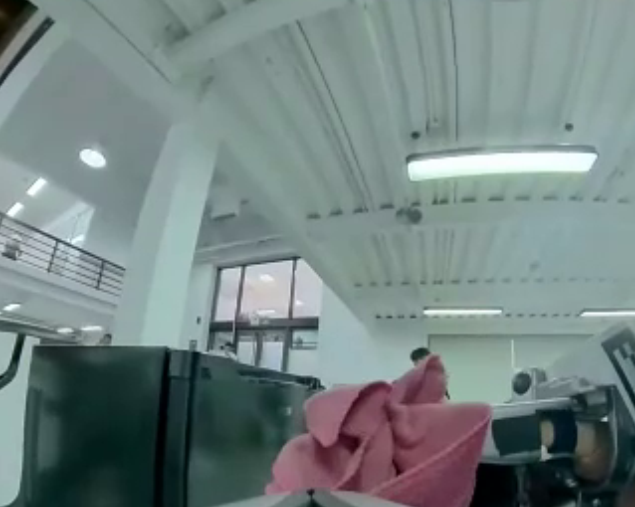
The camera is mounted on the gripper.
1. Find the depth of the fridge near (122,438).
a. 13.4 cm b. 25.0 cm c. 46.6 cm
b
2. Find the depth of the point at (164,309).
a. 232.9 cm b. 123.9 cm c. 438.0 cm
b
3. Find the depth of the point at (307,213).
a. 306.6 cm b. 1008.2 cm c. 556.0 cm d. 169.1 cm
a
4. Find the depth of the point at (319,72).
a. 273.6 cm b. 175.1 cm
b
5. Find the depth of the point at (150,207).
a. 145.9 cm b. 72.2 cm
a
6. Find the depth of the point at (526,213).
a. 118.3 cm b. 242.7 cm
b
